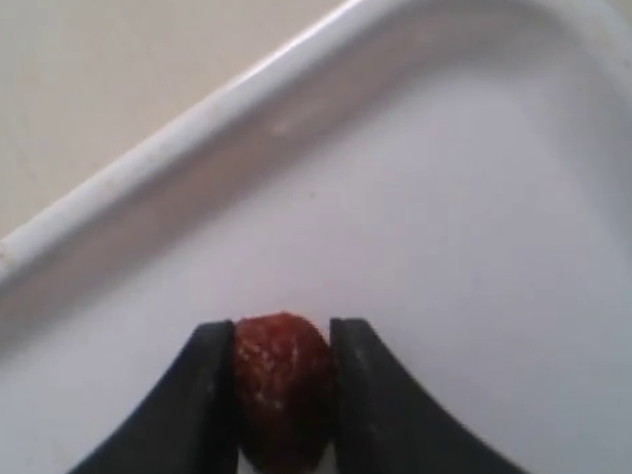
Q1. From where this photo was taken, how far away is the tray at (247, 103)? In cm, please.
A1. It's about 11.9 centimetres away.

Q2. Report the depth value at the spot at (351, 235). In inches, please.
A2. About 4.9 inches.

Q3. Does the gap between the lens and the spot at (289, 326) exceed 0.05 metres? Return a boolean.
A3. True

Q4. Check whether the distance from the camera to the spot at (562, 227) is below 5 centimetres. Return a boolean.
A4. False

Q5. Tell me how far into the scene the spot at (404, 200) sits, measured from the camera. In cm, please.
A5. Maybe 12.2 centimetres.

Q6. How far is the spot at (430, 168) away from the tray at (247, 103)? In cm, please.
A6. They're about 3.5 centimetres apart.

